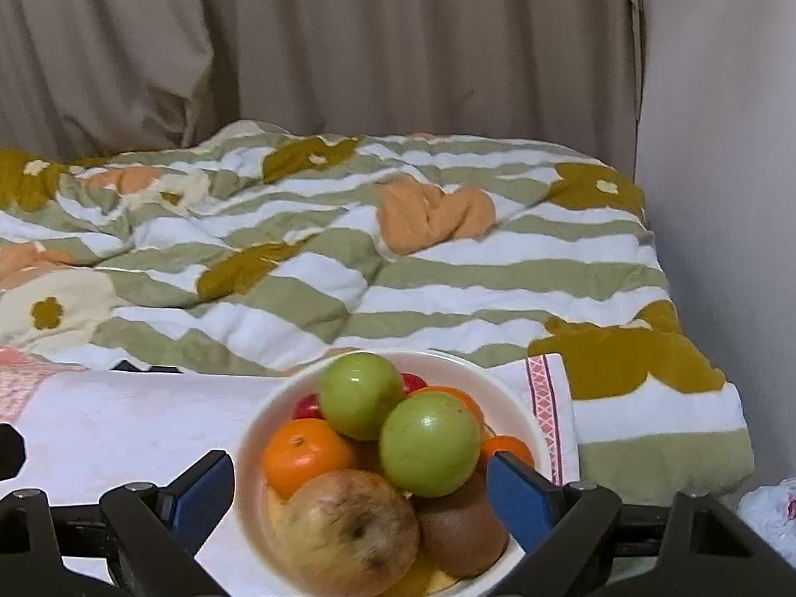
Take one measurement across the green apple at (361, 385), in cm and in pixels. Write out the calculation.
Real span ≈ 5.0 cm
Endpoints: (335, 428), (381, 356)
Apparent span = √((381 - 335)² + (428 - 356)²) = 85 px
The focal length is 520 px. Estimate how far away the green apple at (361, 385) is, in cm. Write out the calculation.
Depth = focal length × real span / apparent span = 520 × 5.0 / 85 = 30.6 cm
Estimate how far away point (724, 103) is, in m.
0.66
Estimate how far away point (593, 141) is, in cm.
125.5
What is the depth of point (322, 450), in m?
0.30
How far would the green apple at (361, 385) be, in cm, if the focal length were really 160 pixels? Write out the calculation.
Depth = focal length × real span / apparent span = 160 × 5.0 / 85 = 9.4 cm
